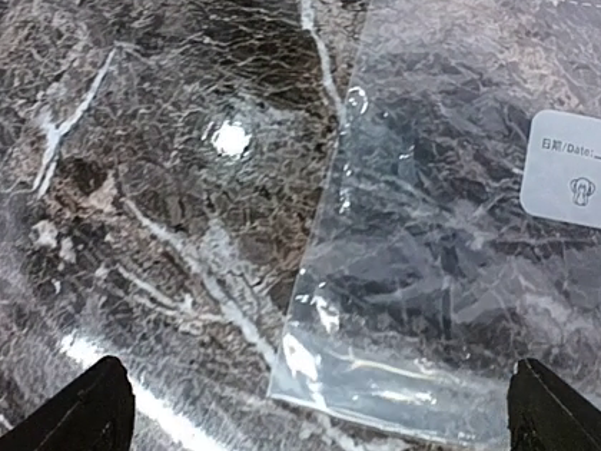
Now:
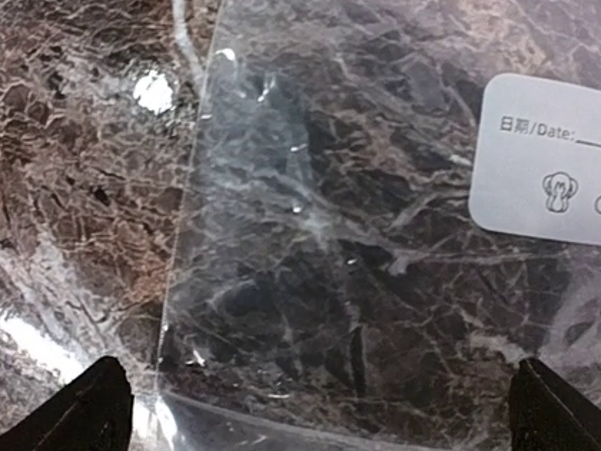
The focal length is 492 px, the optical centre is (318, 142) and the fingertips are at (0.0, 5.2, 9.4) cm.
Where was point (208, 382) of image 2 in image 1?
[336, 329]
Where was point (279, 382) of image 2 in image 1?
[389, 328]
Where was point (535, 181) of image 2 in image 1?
[565, 183]
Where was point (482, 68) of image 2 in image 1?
[535, 109]
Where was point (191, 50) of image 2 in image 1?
[335, 93]
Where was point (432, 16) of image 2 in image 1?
[501, 74]
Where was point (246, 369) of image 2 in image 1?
[366, 318]
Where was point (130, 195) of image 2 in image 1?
[288, 192]
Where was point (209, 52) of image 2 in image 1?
[347, 94]
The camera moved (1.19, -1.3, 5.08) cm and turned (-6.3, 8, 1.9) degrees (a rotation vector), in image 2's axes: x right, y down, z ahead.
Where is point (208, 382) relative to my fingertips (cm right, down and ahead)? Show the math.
Same point in image 1: (336, 329)
Lens distortion: too large to triangulate
Estimated depth: about 10.3 cm
Right of the camera: about -2.6 cm
Down from the camera: about 5.6 cm
Offset = (right, down, depth) - fingertips = (-2.6, 5.6, 10.3) - (0.0, 5.2, 9.4) = (-2.6, 0.4, 0.9) cm
Is that point where the fingertips would close? maybe
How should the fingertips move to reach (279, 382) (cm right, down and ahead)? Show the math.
Same point in image 1: (389, 328)
Lens distortion: large, but it mostly cancels out here
Without the rotation = (389, 328) rotated by (6.3, -8, -1.9) degrees = (324, 266)
Parallax in y = 266 - 382 = -116 px
Pixels from centre = 266 - 142 = 124 px
Depth = (focal length * move down - pixels from centre * move ahead) / parallax = (492 * (-1.3) - 124 * 5.08) / (-116) = (-639.6 - 629.92) / (-116) = -1269.52 / (-116) = 10.9 cm
Right of the camera: about -0.9 cm
Down from the camera: about 5.8 cm
Offset = (right, down, depth) - fingertips = (-0.9, 5.8, 10.9) - (0.0, 5.2, 9.4) = (-0.9, 0.6, 1.5) cm
Is that point where the fingertips would close? maybe
